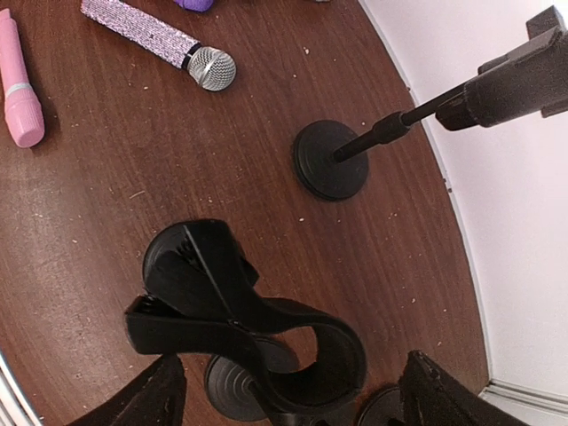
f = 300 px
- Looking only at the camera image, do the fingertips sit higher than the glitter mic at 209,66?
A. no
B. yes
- A
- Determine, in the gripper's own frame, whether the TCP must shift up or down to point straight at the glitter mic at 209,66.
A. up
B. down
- A
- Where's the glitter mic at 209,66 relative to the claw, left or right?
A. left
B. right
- A
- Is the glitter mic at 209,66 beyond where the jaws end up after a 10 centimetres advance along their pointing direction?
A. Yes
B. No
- A
